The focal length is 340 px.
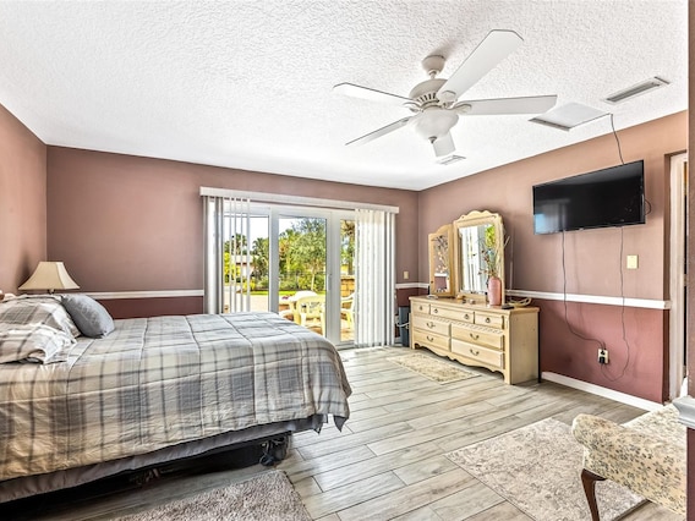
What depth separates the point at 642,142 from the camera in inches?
123

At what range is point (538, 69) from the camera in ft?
7.23

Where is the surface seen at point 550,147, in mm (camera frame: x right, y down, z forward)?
(2149, -1209, 3722)

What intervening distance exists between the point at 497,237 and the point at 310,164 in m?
2.46

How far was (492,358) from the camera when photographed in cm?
383

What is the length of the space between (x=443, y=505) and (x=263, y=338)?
1418mm

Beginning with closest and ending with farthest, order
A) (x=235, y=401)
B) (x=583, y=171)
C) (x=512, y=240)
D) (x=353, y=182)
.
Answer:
(x=235, y=401), (x=583, y=171), (x=512, y=240), (x=353, y=182)

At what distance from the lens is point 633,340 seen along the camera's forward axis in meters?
3.22

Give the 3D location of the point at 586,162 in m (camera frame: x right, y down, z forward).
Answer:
(2.39, -0.99, 3.53)

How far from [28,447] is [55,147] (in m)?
3.19

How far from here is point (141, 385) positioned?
1757mm

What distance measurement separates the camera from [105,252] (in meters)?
3.60

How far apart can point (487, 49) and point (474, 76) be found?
215 mm

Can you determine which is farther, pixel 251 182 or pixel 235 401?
pixel 251 182

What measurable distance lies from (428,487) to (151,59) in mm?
3048

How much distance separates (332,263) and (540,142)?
9.75 ft

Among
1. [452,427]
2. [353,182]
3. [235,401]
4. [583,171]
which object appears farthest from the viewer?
[353,182]

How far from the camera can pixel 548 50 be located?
202 cm

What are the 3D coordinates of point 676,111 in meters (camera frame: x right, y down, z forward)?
(2.66, -1.21, 2.88)

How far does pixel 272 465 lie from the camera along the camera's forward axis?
2158mm

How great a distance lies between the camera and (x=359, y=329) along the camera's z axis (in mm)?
5180

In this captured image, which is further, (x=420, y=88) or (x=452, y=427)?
(x=452, y=427)
